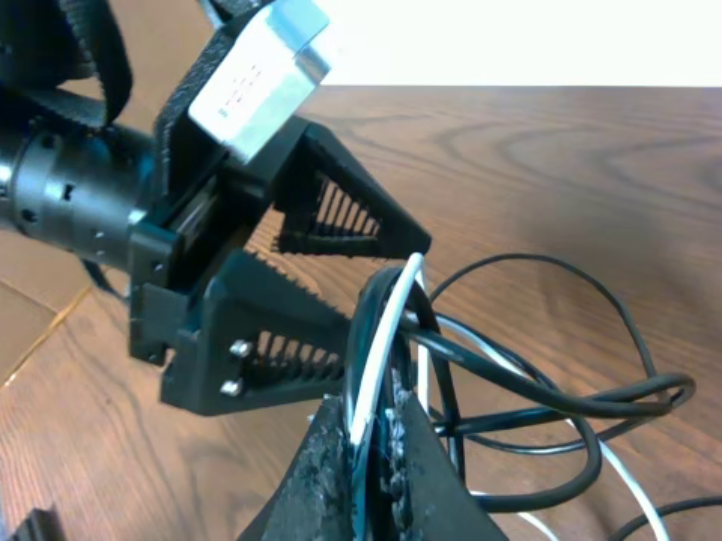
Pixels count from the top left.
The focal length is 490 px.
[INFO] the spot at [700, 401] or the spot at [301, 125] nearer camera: The spot at [301, 125]
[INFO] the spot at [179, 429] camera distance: 549 millimeters
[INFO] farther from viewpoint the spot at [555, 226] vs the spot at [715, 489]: The spot at [555, 226]
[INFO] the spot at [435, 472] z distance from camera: 69 millimeters
